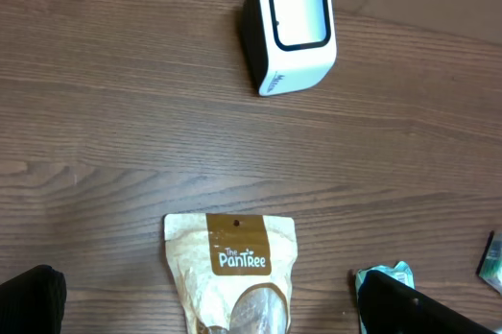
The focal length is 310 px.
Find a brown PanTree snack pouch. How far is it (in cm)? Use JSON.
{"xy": [230, 250], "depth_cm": 31.5}
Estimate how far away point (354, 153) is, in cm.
41.1
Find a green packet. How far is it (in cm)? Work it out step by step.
Pixel: (497, 273)
Edges: (497, 234), (497, 289)
Size in the image = 289 - 234 = 55 px
True size: about 7.4 cm
Distance from the camera = focal length * true size / size in the image = 310 * 7.4 / 55 = 41.7 cm
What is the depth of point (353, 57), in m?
0.440
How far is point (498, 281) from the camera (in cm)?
39.8
